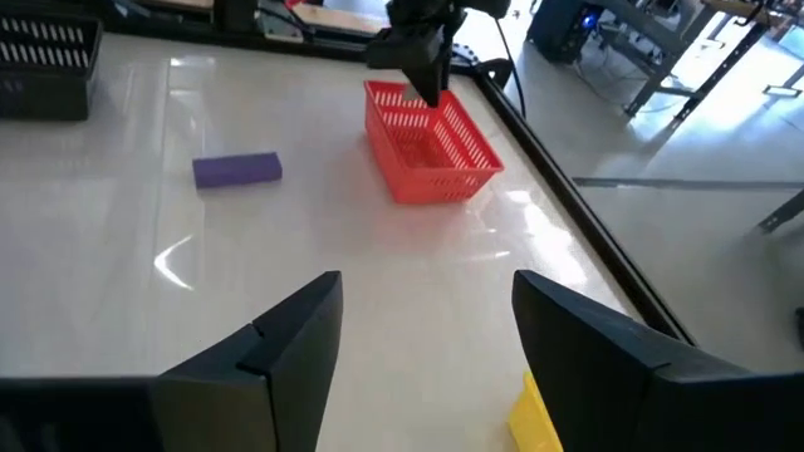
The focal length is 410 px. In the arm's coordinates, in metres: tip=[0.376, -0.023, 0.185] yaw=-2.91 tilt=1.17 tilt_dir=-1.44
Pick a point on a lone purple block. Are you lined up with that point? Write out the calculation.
Lone purple block: at (236, 170)
Going straight down, the gripper lands: below the image
Gap right in the image ≈ -0.120 m
Gap up in the image ≈ 0.227 m
Image right, in the arm's axes = (cos(yaw), sin(yaw)) = (cos(-2.91), sin(-2.91)) = (-0.973, -0.230)
Image up, in the arm's axes = (-sin(yaw), cos(yaw)) = (0.230, -0.973)
Move = gap right · image right + gap up · image up = -0.120 · (-0.973, -0.230) + 0.227 · (0.230, -0.973) = (0.169, -0.193) m
New position = tip + move = (0.376, -0.023) + (0.169, -0.193) = (0.545, -0.216) m
Distance to move = √(0.169² + (-0.193)²) = 0.257 m
Lined up (within 0.02 m)? 0.257 ≥ 0.02, so no
